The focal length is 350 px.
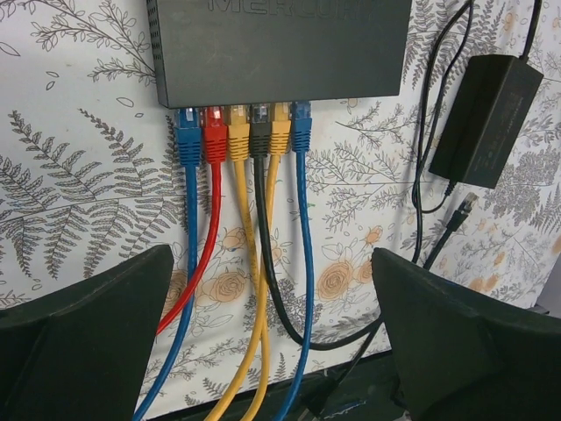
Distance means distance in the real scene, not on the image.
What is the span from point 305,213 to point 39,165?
0.16 metres

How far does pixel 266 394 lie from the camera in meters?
0.33

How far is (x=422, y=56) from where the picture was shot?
0.27 m

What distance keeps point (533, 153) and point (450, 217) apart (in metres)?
0.14

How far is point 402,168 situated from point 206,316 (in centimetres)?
20.6

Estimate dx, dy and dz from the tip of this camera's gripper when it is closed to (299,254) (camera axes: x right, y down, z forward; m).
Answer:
(0.022, 0.015, 0.131)

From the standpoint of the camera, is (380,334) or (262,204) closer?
(262,204)

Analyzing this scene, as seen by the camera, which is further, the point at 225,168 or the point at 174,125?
the point at 225,168

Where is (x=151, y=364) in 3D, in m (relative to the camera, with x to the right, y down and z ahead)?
(-0.090, 0.110, 0.250)

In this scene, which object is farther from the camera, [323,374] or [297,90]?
[323,374]

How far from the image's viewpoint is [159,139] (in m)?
0.20

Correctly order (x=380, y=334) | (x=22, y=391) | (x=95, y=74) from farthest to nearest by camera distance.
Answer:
(x=380, y=334) > (x=95, y=74) > (x=22, y=391)

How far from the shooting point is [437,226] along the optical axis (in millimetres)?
362

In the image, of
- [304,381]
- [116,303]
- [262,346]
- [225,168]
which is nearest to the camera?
[116,303]

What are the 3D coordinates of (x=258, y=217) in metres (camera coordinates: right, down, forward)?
(-0.010, 0.002, 0.224)

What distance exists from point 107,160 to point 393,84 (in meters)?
0.18

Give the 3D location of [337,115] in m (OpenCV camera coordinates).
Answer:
(0.047, -0.071, 0.249)

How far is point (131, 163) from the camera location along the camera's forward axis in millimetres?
193

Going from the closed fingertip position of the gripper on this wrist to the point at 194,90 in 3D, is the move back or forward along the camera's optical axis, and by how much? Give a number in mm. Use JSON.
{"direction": "forward", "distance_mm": 21}

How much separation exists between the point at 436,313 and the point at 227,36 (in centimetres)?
15.3

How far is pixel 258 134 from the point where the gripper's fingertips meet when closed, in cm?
8.7

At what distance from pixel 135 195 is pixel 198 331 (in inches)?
4.66

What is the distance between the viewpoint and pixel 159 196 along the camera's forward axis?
0.21 metres

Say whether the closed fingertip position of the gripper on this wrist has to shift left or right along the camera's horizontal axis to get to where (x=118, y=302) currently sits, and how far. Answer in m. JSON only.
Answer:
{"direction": "left", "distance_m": 0.044}

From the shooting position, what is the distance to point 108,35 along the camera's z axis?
0.546 feet

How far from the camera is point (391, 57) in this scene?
221mm

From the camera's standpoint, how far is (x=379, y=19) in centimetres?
20.7
